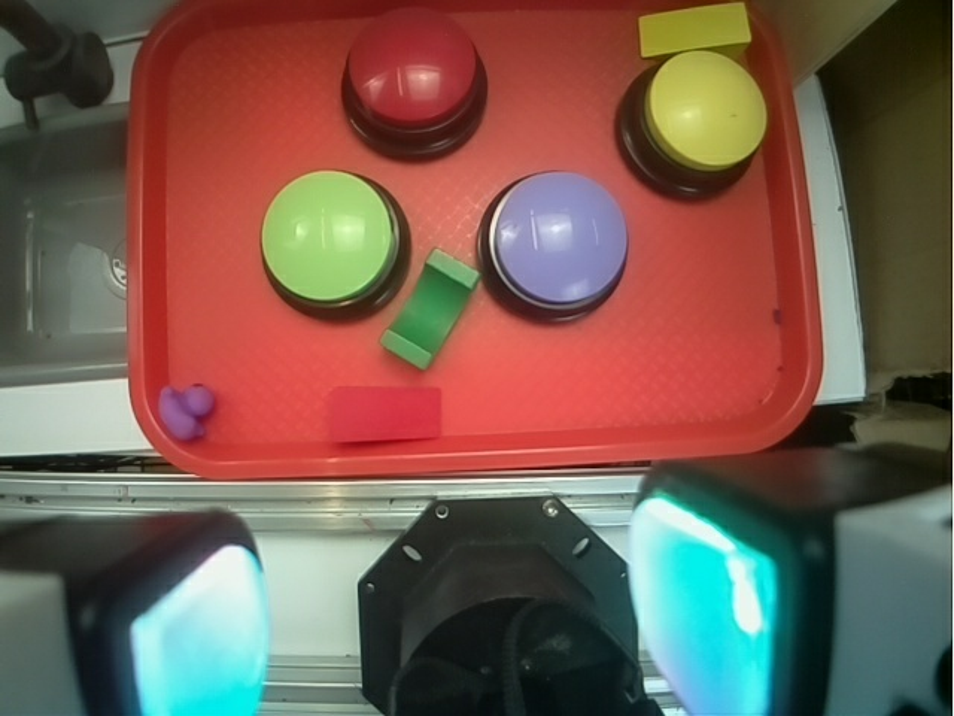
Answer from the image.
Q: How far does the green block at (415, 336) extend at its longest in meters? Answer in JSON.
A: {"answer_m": 0.058}
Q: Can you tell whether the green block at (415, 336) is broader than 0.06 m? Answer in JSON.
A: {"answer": false}
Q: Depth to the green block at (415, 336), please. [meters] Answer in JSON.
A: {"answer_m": 0.271}
